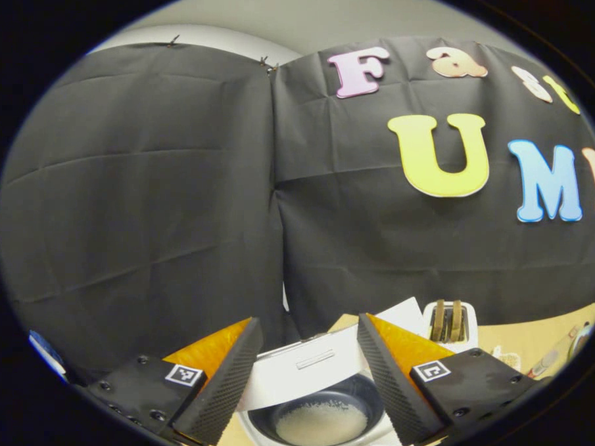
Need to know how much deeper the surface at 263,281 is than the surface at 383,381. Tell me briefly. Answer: The gap is 822 millimeters.
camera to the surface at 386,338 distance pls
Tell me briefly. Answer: Looks like 100 millimeters.
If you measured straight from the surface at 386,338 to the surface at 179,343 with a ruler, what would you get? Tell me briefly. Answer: About 813 millimeters, straight-line.
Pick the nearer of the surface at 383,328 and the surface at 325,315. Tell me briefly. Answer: That's the surface at 383,328.
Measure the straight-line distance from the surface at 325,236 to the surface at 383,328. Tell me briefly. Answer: About 719 millimeters.
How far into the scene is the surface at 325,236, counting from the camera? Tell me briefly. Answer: The camera is 831 millimeters from the surface at 325,236.
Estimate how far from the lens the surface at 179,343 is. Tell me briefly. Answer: I'd estimate 574 millimeters.
